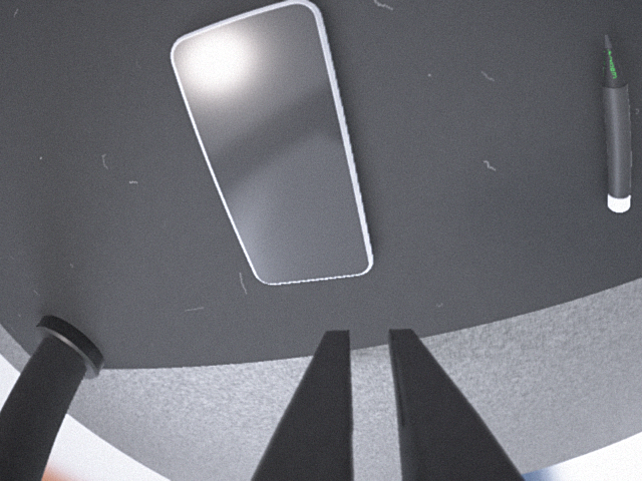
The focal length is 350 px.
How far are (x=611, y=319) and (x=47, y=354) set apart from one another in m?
2.159

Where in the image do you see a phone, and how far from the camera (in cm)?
(277, 141), 15.4 cm

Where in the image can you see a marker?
(616, 131)

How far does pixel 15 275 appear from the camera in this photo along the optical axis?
0.259m

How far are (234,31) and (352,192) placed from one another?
0.092 meters

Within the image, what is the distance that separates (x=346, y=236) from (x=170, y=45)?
132 millimetres

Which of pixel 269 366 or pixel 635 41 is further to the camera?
pixel 269 366

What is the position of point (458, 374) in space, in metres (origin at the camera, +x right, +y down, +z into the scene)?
(0.744, 0.732, 1.697)

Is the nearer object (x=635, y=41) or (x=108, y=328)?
(x=635, y=41)

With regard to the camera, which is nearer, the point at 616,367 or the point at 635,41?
the point at 635,41

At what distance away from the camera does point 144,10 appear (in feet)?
0.414

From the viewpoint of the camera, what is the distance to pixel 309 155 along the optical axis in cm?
15.6

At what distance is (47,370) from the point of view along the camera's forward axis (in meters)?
0.252

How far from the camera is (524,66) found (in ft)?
0.410

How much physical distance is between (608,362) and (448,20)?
2.482m

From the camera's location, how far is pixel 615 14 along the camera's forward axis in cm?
9.7

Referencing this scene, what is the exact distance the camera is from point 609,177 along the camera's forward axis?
0.463 ft

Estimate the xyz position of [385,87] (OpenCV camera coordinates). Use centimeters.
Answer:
(2.8, -6.7, 14.2)

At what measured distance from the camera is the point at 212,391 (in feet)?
6.788
